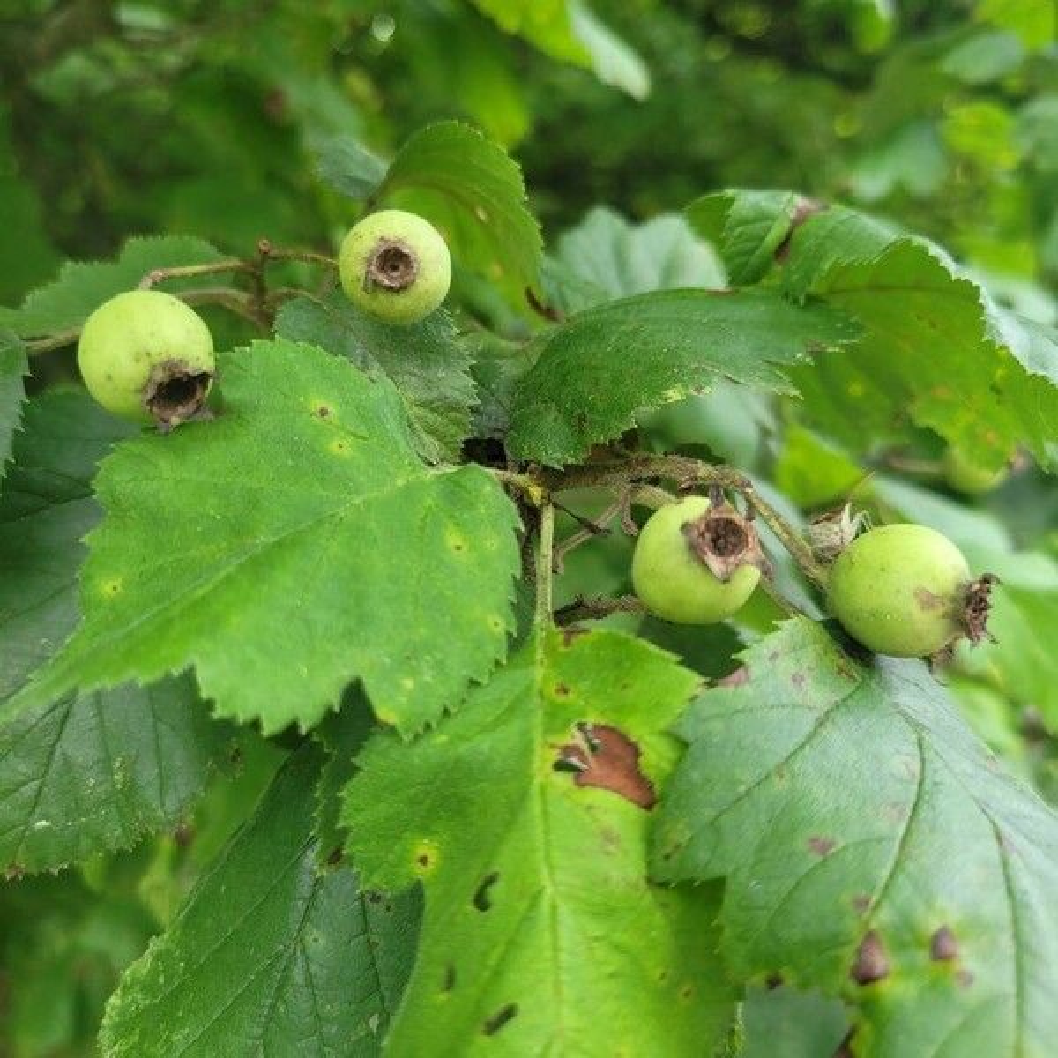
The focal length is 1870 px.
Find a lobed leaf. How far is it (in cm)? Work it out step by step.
Location: (656, 364)
Edges: (512, 409), (840, 314)
Size in pixels = √((840 − 512)² + (409 − 314)²) = 341 px
True size ≈ 4.0 cm
Depth = focal length × true size / size in pixels = 1870 × 4.0 / 341 = 21.9 cm
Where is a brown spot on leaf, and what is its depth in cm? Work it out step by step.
Location: (609, 766)
Edges: (566, 745), (656, 797)
Size in pixels = √((656 − 566)² + (797 − 745)²) = 104 px
True size ≈ 1.0 cm
Depth = focal length × true size / size in pixels = 1870 × 1.0 / 104 = 18.0 cm
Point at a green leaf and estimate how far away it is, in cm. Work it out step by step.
Location: (295, 556)
Edges: (87, 563), (514, 549)
Size in pixels = √((514 − 87)² + (563 − 549)²) = 427 px
True size ≈ 4.4 cm
Depth = focal length × true size / size in pixels = 1870 × 4.4 / 427 = 19.3 cm
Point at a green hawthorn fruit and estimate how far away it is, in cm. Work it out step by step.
Location: (907, 591)
Edges: (831, 573), (986, 610)
Size in pixels = √((986 − 831)² + (610 − 573)²) = 159 px
True size ≈ 1.7 cm
Depth = focal length × true size / size in pixels = 1870 × 1.7 / 159 = 20.0 cm
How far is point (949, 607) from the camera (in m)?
0.198
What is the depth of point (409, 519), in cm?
19.5
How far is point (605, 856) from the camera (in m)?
0.181
